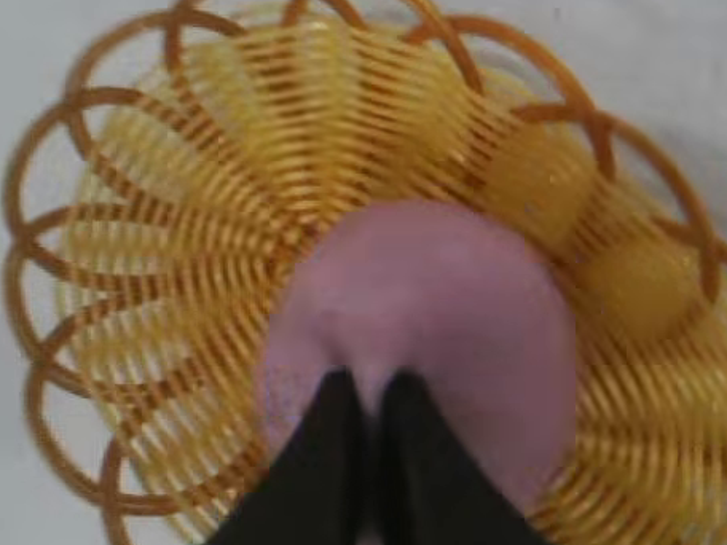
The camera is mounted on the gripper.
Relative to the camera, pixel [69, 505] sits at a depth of 23 cm.
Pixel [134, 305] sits 18 cm from the camera.
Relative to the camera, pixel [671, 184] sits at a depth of 18 cm.
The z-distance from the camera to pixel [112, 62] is 22 cm.
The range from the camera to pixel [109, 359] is 18 cm.
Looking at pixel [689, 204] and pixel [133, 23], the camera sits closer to pixel [689, 204].
